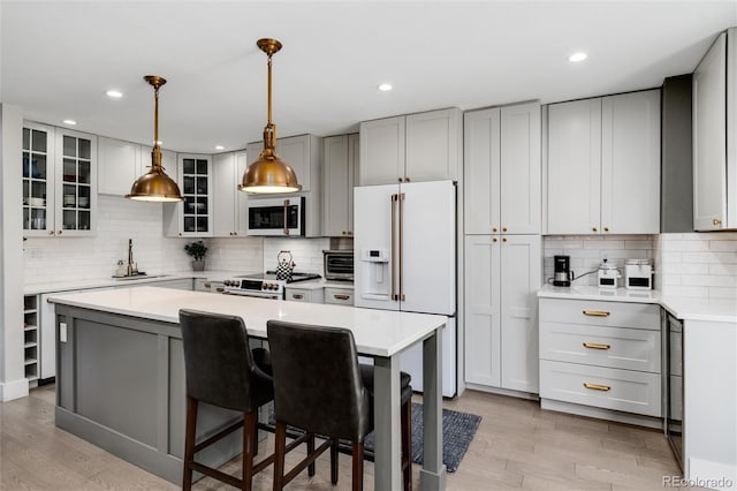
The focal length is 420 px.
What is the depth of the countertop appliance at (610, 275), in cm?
347.9
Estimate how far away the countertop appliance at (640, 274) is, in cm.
336.9
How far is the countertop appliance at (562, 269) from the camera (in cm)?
357.2
